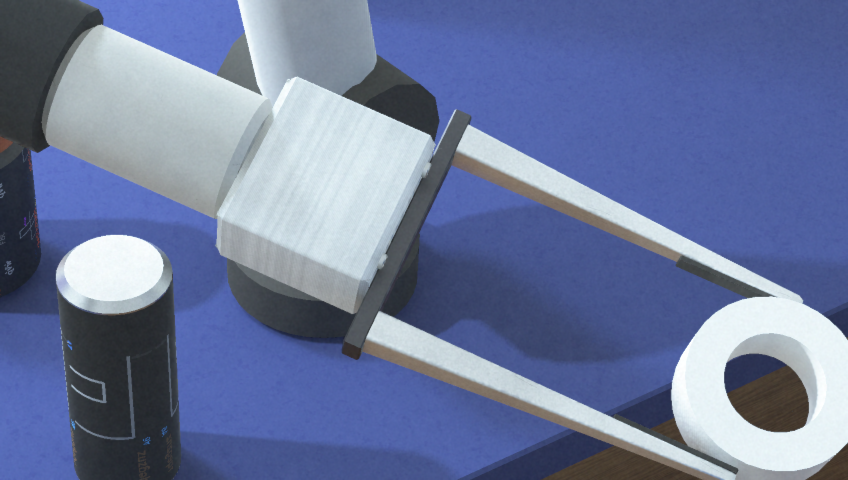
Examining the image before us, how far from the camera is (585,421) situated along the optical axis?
62.8 centimetres

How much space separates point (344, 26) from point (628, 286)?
0.254 metres

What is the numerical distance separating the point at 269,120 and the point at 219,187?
0.089ft

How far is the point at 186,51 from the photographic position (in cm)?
129.9

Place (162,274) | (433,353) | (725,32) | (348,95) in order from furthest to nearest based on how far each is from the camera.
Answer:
(725,32)
(348,95)
(162,274)
(433,353)

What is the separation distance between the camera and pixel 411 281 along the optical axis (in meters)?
1.125

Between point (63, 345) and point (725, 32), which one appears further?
point (725, 32)

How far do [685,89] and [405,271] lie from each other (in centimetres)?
27.5

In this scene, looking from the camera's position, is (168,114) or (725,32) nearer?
(168,114)

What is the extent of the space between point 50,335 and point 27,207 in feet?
0.227

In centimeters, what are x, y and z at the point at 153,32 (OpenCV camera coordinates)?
(-17.1, -13.1, 131.2)

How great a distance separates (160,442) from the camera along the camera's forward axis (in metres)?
1.001

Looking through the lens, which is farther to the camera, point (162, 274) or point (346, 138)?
point (162, 274)

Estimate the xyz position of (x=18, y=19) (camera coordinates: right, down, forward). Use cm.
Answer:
(-12.4, -6.8, 63.6)

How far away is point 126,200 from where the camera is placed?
1.190 metres

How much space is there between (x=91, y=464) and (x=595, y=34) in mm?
488

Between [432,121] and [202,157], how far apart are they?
441mm

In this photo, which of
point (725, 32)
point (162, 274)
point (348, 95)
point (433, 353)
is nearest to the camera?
point (433, 353)

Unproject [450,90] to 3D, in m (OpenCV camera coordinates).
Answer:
(0.016, -0.092, 1.281)

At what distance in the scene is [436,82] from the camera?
1.287 metres

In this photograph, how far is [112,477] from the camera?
100.6cm

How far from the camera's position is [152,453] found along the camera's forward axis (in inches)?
39.42

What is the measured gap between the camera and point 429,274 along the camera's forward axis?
3.789 feet
